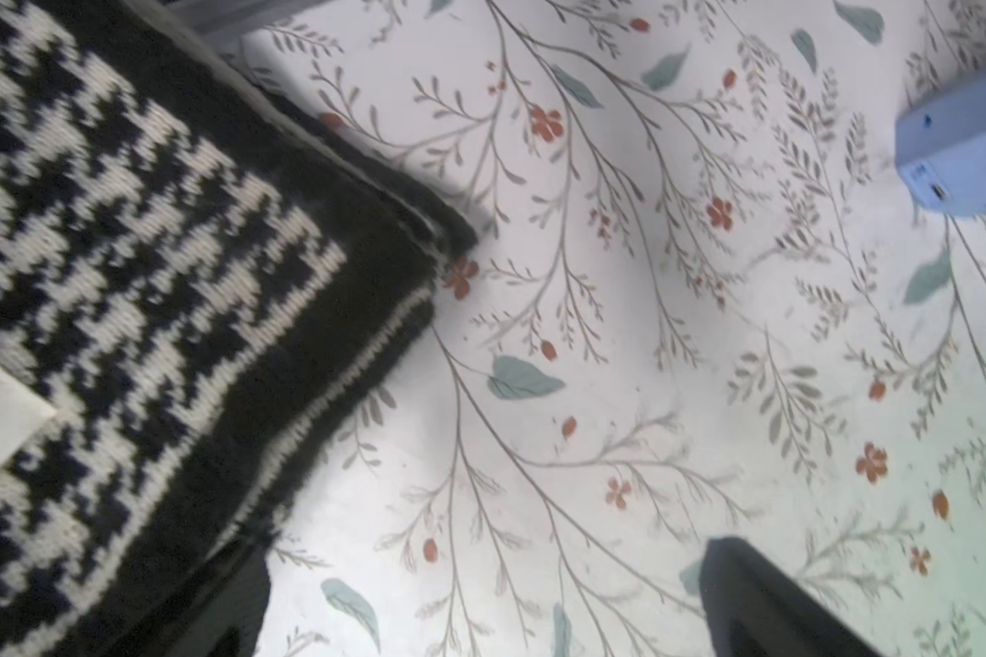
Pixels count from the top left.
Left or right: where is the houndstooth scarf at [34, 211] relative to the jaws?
Left
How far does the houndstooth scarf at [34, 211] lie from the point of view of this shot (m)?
About 0.130 meters
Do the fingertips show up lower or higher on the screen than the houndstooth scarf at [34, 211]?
Lower
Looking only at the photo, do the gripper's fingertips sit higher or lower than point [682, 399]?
Lower
